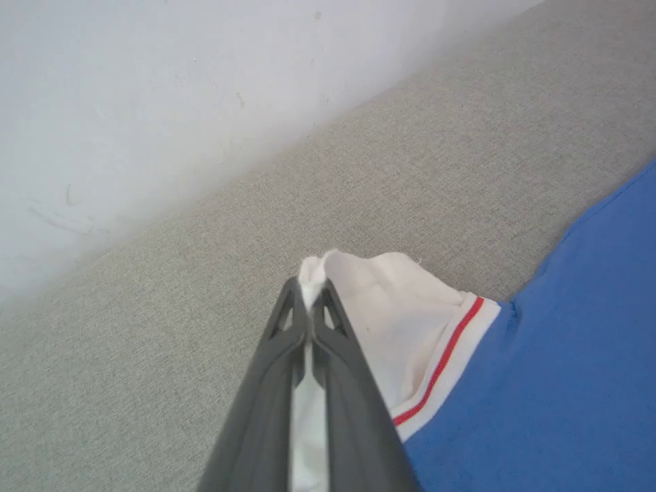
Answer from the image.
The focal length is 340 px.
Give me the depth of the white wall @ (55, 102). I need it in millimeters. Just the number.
300
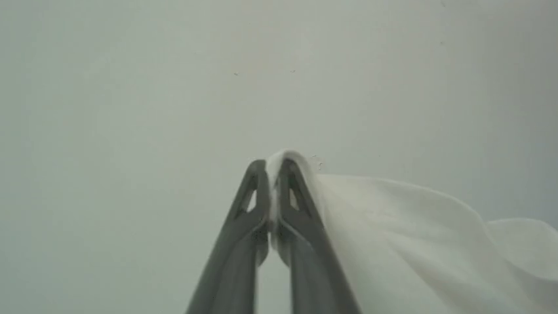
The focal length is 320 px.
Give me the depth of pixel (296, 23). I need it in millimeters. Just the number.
452
